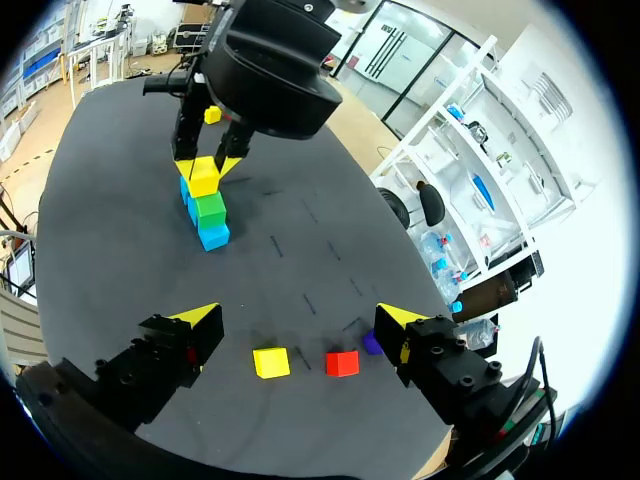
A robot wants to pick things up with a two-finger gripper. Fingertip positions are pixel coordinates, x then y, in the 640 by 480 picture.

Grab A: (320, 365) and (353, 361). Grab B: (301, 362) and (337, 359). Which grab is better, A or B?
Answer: A

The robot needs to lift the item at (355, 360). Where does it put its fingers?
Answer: [[310, 364], [361, 365]]

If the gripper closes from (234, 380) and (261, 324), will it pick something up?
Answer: No

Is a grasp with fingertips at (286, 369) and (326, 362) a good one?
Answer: No

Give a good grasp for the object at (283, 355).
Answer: [[245, 364], [289, 358]]

